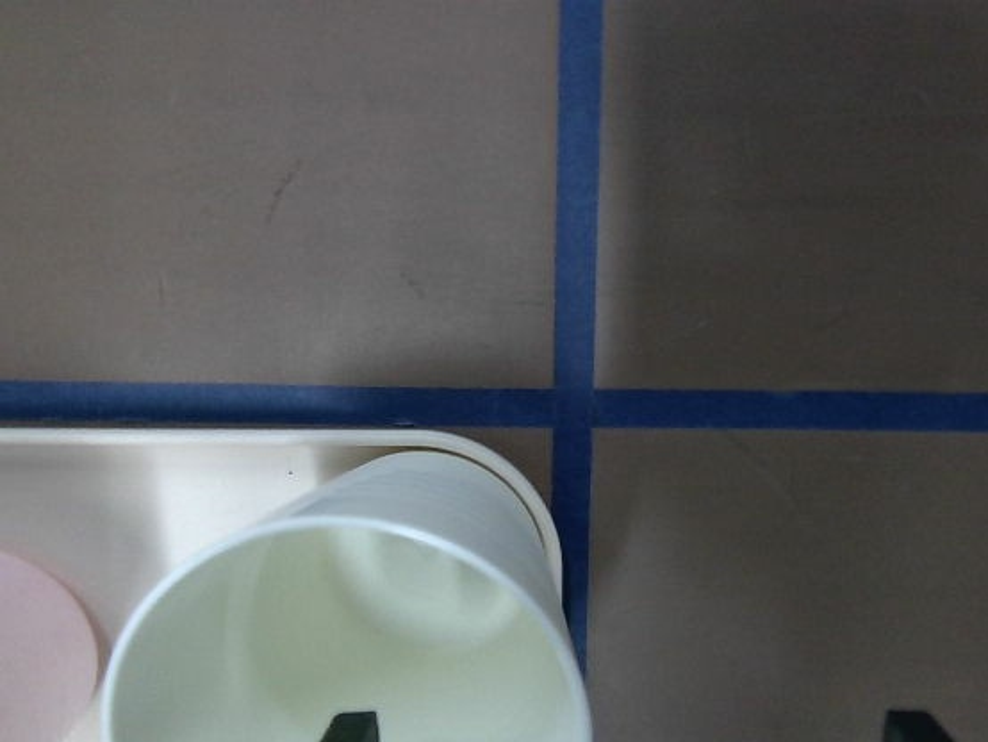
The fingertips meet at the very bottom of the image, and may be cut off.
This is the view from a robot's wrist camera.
Which way and how far, on each of its three axes, should the hand travel to reach the cup at 395,596, in centimetres? Roughly is fine.
Answer:
6 centimetres left, 1 centimetre up, 5 centimetres forward
